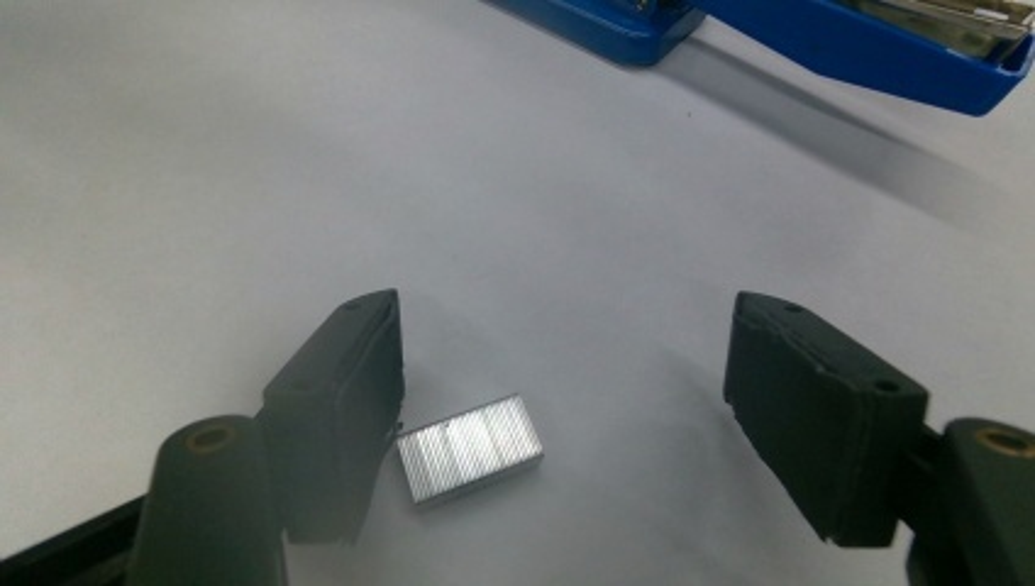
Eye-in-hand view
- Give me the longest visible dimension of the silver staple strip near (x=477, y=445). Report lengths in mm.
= 24
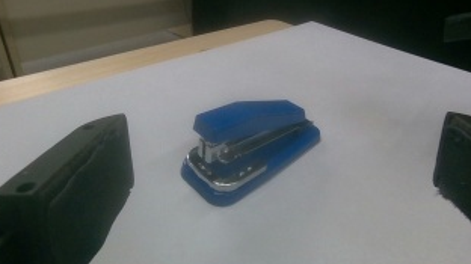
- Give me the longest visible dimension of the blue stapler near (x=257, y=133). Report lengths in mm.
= 114
